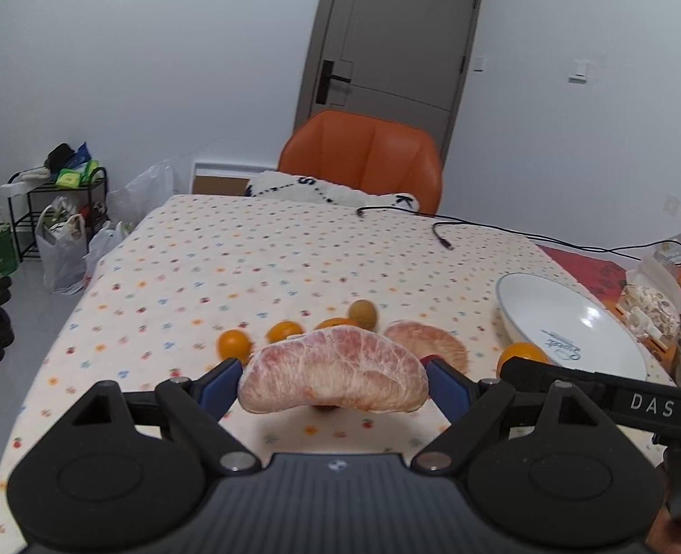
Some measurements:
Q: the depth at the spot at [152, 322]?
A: about 23.3 cm
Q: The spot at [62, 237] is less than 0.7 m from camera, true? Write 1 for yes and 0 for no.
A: 0
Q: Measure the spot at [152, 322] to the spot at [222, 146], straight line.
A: about 154.1 cm
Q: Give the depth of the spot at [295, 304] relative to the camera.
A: about 29.3 cm
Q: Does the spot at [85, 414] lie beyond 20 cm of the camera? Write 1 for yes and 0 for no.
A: 0
